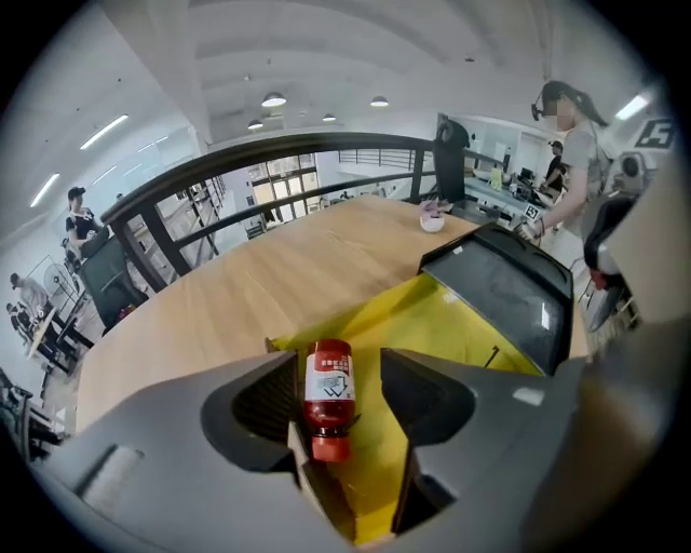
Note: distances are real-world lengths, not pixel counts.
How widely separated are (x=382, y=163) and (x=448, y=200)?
657.3 centimetres

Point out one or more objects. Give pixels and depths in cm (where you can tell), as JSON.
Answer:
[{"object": "yellow box tray", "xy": [454, 323], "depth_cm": 19.4}, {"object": "small red bottle", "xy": [329, 398]}]

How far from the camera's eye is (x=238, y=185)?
5683 millimetres

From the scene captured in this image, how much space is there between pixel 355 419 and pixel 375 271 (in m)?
0.232

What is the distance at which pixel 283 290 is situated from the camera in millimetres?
279

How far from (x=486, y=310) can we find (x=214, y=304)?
41.8 centimetres

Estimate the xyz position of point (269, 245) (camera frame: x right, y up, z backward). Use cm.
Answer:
(-19.2, 7.6, -39.9)

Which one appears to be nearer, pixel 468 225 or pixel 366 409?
pixel 366 409

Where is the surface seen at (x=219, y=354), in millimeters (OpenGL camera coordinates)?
(-178, -115, -188)

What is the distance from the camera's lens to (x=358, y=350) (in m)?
0.183

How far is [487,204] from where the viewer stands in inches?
34.93

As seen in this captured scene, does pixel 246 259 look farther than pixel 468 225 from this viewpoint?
No

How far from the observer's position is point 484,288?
0.546 ft

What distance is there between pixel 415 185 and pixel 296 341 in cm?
125.0

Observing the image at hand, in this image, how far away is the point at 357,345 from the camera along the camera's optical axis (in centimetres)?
18.8

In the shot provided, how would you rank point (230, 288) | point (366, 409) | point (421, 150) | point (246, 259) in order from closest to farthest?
point (366, 409) → point (230, 288) → point (246, 259) → point (421, 150)

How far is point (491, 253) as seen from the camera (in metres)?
0.215

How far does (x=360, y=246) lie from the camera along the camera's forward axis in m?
0.367
